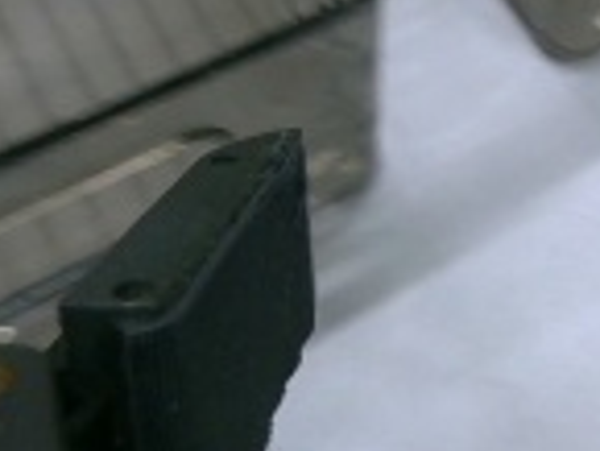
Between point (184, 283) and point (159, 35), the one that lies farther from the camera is point (159, 35).
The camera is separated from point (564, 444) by 18.5 centimeters.
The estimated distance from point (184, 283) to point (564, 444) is 13.3 centimeters.
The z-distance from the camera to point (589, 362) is 19.0 centimeters.
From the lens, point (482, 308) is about 19.7 centimeters away.
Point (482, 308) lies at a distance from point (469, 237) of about 1.7 centimeters.
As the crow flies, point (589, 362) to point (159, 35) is 12.8 centimeters.
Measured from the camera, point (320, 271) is 20.4 centimeters away.
